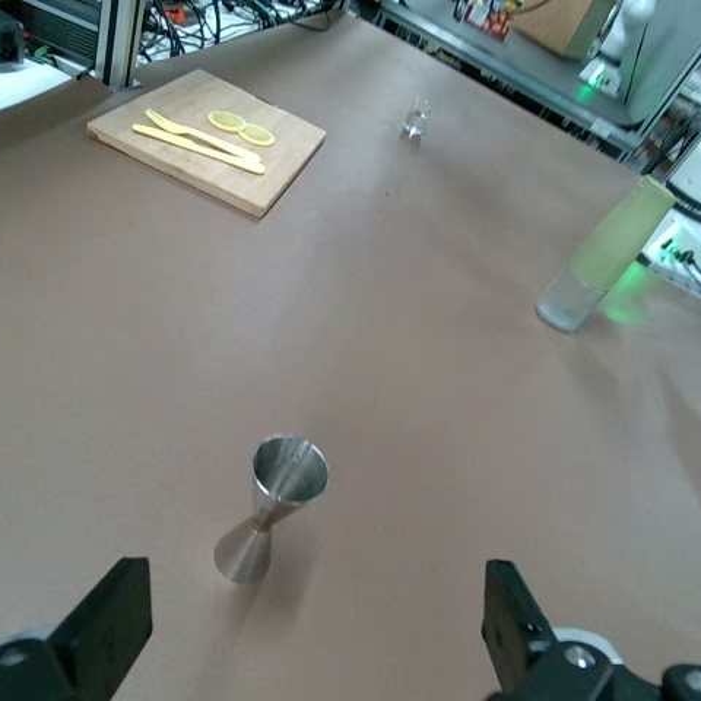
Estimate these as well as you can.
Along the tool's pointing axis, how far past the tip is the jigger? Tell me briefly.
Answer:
Close to 16.2cm.
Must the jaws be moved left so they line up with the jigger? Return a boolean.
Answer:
True
